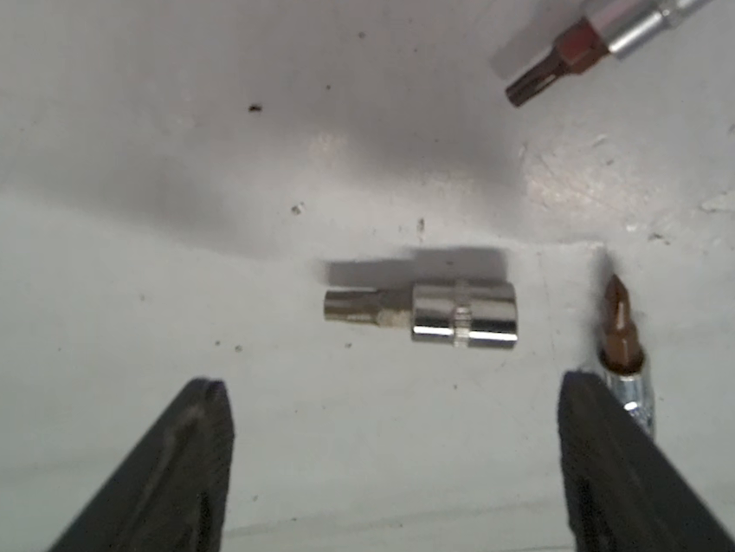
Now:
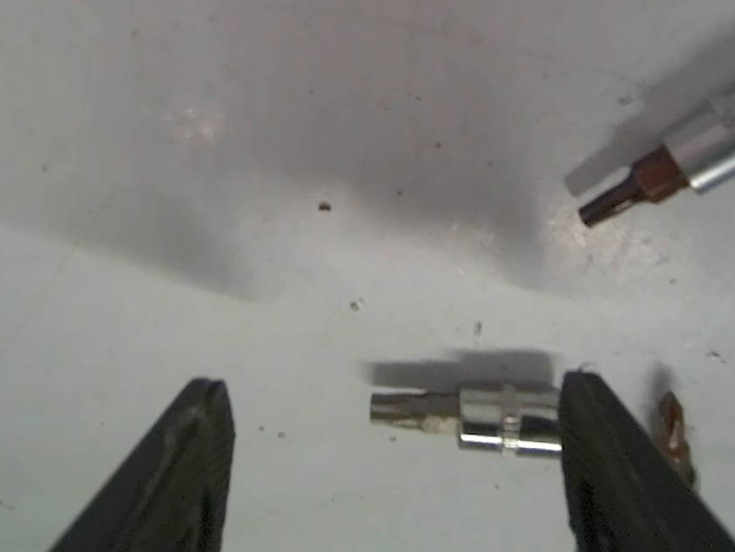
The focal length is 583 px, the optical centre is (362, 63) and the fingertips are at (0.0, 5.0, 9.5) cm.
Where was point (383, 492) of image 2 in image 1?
[345, 398]
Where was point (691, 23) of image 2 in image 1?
out of view
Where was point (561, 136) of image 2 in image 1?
[483, 16]
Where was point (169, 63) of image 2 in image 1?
out of view
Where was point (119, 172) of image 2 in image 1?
[45, 86]
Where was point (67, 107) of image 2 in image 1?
out of view
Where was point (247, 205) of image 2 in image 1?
[176, 112]
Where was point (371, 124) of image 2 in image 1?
[292, 17]
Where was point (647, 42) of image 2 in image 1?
out of view
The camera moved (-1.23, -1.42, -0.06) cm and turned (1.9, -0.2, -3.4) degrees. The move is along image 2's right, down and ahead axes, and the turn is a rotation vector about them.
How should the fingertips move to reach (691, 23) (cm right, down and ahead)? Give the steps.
Same point in image 1: out of view, so can't triangulate
Depth by eye: about 8.9 cm
Right of the camera = (x - centre x) * depth / focal length = (691 - 362) * 8.9 / 583 = 5.0 cm
Down from the camera = (y - centre y) * depth / focal length = (23 - 63) * 8.9 / 583 = -0.6 cm
Offset = (right, down, depth) - fingertips = (5.0, -0.6, 8.9) - (0.0, 5.0, 9.5) = (5.0, -5.6, -0.6) cm
Between the fingers? no
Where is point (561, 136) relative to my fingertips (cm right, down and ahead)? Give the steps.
Same point in image 1: (483, 16)
Lens distortion: small
Corrected for the turn = (483, 16) rotated by (-1.9, 0.2, 3.4) degrees = (487, 43)
Disparity in y = 43 - 136 = -93 px
Pixels from centre = 43 - 63 = -20 px
Depth = (focal length * move down - pixels from centre * move ahead) / disparity = (583 * (-1.42) - (-20) * (-0.06)) / (-93) = (-827.86 - 1.2) / (-93) = -829.06 / (-93) = 8.9 cm
Right of the camera = (x - centre x) * depth / focal length = (561 - 362) * 8.9 / 583 = 3.0 cm
Down from the camera = (y - centre y) * depth / focal length = (136 - 63) * 8.9 / 583 = 1.1 cm
Offset = (right, down, depth) - fingertips = (3.0, 1.1, 8.9) - (0.0, 5.0, 9.5) = (3.0, -3.9, -0.6) cm
Between the fingers? no
